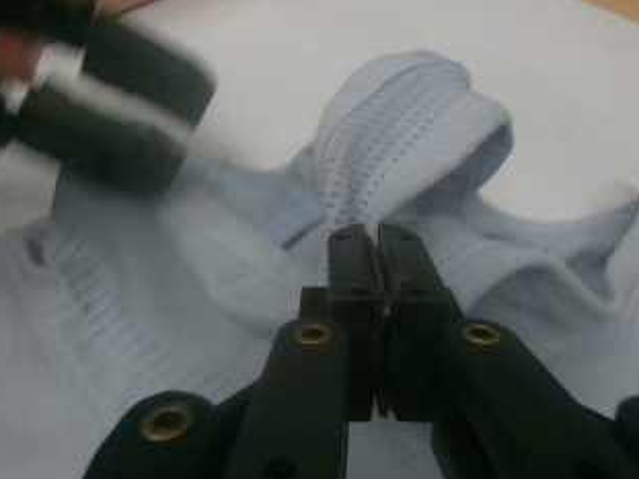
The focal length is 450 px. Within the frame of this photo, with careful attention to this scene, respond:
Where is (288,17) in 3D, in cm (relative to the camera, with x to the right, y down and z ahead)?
(-2.3, -16.6, 33.4)

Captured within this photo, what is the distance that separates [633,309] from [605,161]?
4.24 inches

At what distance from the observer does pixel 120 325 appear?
0.572ft

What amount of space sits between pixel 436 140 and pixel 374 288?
6.3 centimetres

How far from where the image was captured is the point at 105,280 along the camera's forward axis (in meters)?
0.18

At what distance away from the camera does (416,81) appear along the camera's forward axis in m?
0.14

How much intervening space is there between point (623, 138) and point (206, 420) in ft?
0.95

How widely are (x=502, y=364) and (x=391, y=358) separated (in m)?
0.02

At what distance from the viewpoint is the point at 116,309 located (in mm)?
176

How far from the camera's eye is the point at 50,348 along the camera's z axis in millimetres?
180

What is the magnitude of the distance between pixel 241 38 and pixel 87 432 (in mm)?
267

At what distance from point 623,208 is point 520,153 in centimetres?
6.0

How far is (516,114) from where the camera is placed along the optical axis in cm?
27.0

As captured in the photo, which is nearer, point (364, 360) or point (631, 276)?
point (364, 360)

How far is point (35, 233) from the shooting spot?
0.648 ft

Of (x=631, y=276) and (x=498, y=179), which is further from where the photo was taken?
(x=498, y=179)

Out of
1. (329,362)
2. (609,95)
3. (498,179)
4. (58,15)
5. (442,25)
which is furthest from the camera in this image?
(442,25)

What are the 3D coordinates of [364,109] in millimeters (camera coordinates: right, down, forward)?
(14, -41, 142)

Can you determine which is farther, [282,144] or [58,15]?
[282,144]

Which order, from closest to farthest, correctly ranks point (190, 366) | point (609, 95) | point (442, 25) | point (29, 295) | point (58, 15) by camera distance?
1. point (58, 15)
2. point (190, 366)
3. point (29, 295)
4. point (609, 95)
5. point (442, 25)

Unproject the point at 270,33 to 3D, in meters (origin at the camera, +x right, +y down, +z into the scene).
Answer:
(-0.035, -0.149, 0.323)

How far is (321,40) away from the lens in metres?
0.32

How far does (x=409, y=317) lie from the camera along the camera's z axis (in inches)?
3.04
